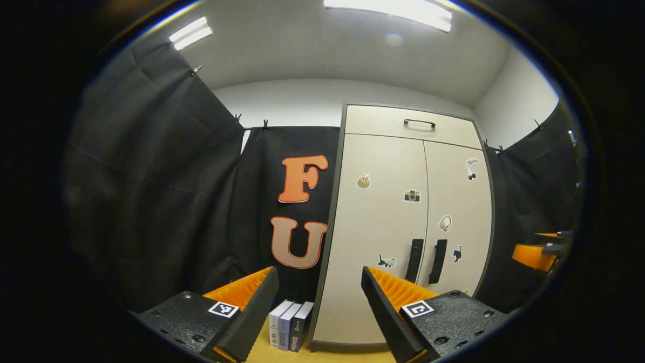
1. Guess how far the spot at <381, 134> is from the lens.
53.1 centimeters.
2. which one is more distant the spot at <290, 121> or the spot at <309, 303>
The spot at <290, 121>.
3. Is the spot at <422, 233> in front of the spot at <358, 143>, as seen from the camera?
Yep.
4. camera to the spot at <284, 273> distance pls
88.2 centimeters.
5. What is the distance between the spot at <257, 117> and the spot at <381, 134>, measured point to point?
144.2 centimeters.
6. Let me know the depth of the spot at <257, 117>.
154.8 centimeters.
